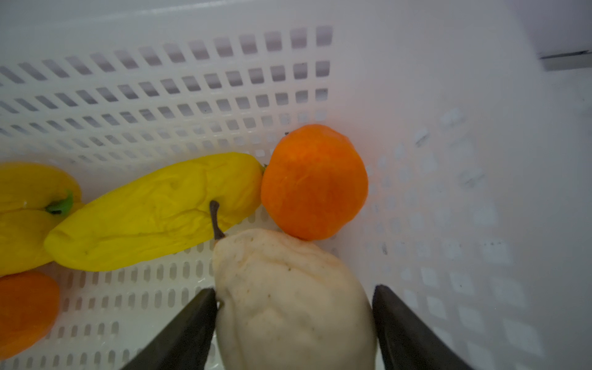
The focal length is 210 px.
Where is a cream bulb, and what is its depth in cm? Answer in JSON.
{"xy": [288, 327], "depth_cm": 7.2}
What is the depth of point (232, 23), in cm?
8.0
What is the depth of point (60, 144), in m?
0.128
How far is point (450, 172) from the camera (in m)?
0.072
